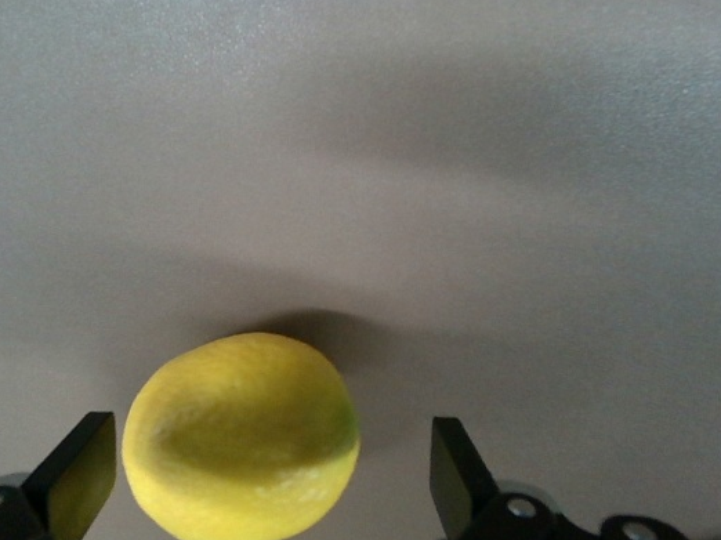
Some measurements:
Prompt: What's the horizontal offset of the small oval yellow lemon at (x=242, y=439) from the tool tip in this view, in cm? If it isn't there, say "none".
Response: left by 0.8cm

